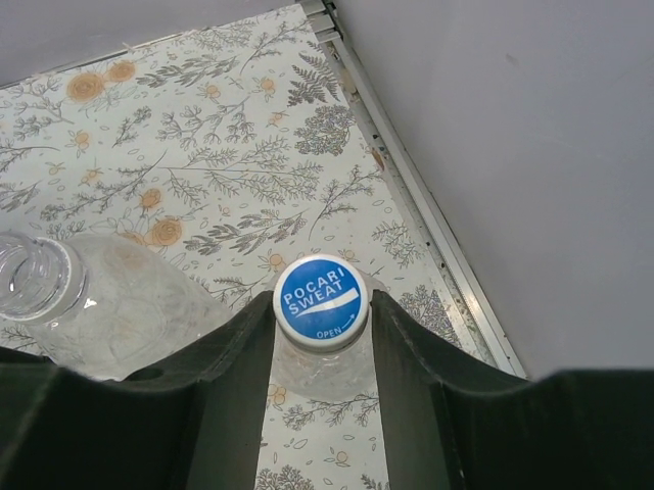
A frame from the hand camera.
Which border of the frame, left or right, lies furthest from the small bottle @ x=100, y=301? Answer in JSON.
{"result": "right"}
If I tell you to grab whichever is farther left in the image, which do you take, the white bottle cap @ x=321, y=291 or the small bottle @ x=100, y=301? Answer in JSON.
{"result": "the small bottle"}
